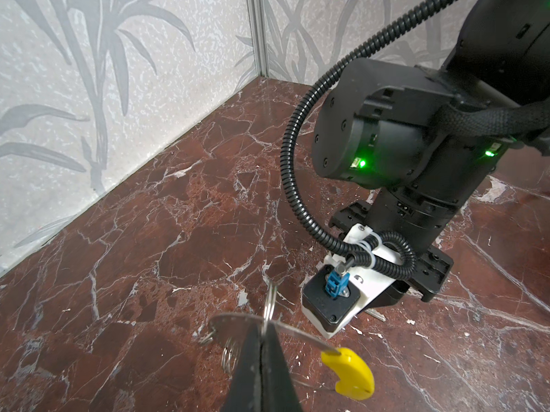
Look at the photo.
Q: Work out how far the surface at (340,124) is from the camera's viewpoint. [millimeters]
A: 152 millimeters
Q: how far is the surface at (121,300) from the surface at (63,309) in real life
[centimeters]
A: 8.6 centimeters
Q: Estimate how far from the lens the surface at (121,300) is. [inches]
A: 12.7 inches
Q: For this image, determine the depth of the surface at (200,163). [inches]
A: 19.6 inches
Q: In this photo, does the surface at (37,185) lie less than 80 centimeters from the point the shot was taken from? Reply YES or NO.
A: YES
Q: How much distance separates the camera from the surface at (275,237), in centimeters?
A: 36.7 centimeters
